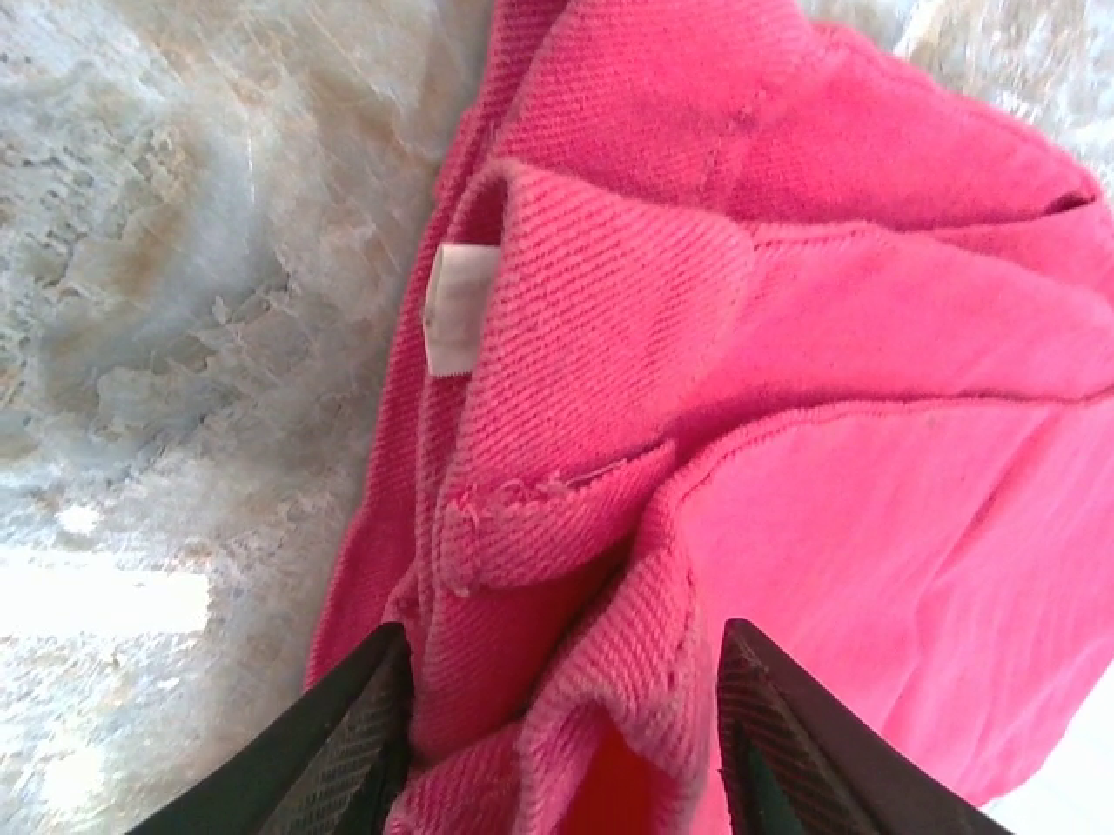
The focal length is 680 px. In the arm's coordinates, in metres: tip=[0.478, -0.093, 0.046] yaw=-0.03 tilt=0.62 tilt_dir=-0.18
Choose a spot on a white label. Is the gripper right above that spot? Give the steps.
White label: pixel (456, 308)
Where the gripper would land: (566, 658)
Gap right in the image ~ -0.002 m
Gap up in the image ~ 0.046 m
Image right, in the arm's axes = (cos(yaw), sin(yaw)) = (cos(-0.03), sin(-0.03)) = (1.000, -0.030)
Image up, in the arm's axes = (-sin(yaw), cos(yaw)) = (0.030, 1.000)
Move = gap right * image right + gap up * image up = -0.002 * (1.000, -0.030) + 0.046 * (0.030, 1.000) = (-0.001, 0.046) m
Goal = tip + move = (0.478, -0.093) + (-0.001, 0.046) = (0.477, -0.047) m
Length of the move = sqrt((-0.001)**2 + 0.046**2) = 0.046 m
Lined up (within 0.02 m)? 0.046 >= 0.02, so no
